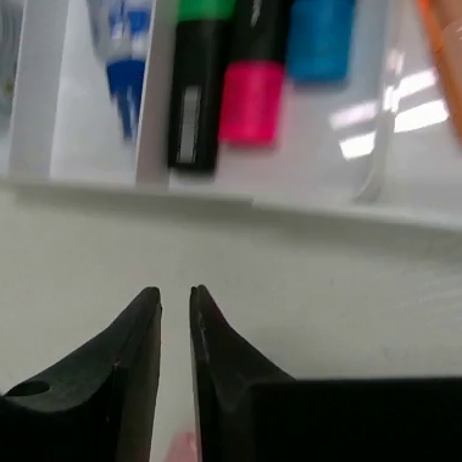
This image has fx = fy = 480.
(1) Which vertical edge of the picture, right or left, is nearest to the glue bottle at pixel column 120, row 12?
[A] left [B] right
Solution: A
(2) Which side edge of the image, right or left, would the glue bottle at pixel column 120, row 12 reach if pushed sideways along the longest route out?
[A] right [B] left
Solution: A
